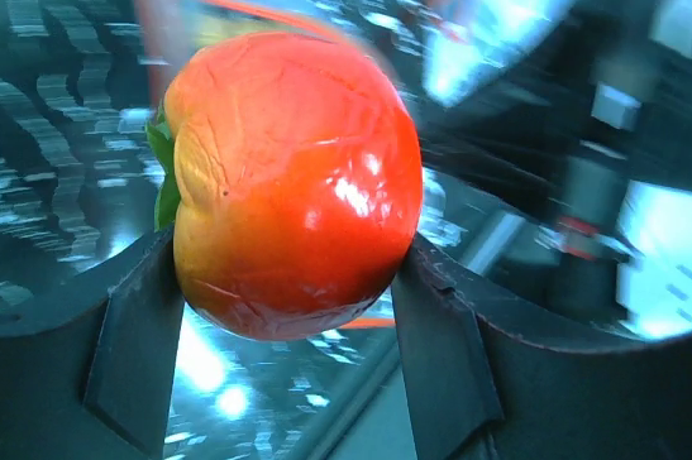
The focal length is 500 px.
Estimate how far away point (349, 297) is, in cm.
11.3
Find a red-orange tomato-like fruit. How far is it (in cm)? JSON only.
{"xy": [290, 186], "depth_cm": 10.2}
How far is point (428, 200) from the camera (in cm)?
52.1
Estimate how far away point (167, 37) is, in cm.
40.3
